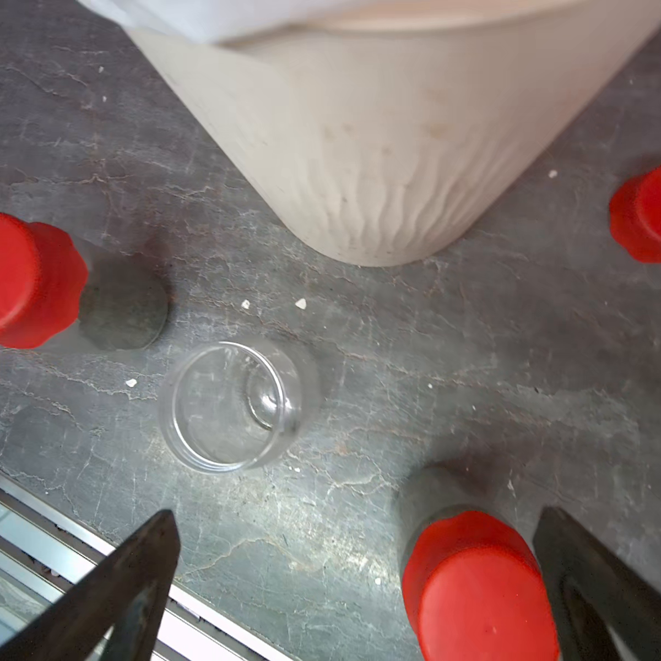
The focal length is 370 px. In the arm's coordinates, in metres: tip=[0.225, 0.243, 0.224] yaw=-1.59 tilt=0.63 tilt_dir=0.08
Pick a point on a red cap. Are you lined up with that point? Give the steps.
Red cap: at (5, 271)
Going straight down, the gripper lands at: (373, 435)
Gap right in the image ~ -0.191 m
Gap up in the image ~ 0.089 m
Image right, in the arm's axes = (cos(yaw), sin(yaw)) = (cos(-1.59), sin(-1.59)) = (-0.019, -1.000)
Image up, in the arm's axes = (-sin(yaw), cos(yaw)) = (1.000, -0.019)
Move = gap right * image right + gap up * image up = -0.191 * (-0.019, -1.000) + 0.089 * (1.000, -0.019) = (0.093, 0.189) m
Target = tip + move = (0.225, 0.243) + (0.093, 0.189) = (0.318, 0.432) m
Length of the move = sqrt(0.093**2 + 0.189**2) = 0.211 m
Lined up (within 0.02 m)? 0.211 >= 0.02, so no
